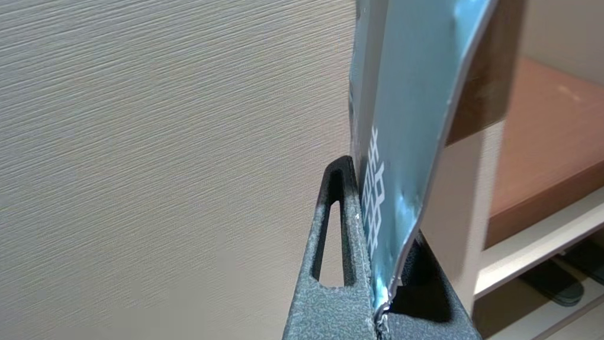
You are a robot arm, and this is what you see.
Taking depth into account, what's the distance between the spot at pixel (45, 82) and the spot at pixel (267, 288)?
I get 152 millimeters.
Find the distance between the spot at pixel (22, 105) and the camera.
The spot at pixel (22, 105) sits about 133 millimeters away.
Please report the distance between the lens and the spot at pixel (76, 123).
Roughly 142 millimeters from the viewpoint.
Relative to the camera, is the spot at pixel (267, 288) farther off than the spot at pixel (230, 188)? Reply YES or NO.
YES
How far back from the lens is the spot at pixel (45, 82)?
Roughly 133 millimeters.
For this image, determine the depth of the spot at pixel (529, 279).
926 millimeters, roughly.
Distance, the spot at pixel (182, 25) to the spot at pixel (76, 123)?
My estimate is 52 millimeters.
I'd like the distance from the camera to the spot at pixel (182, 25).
142 millimeters.
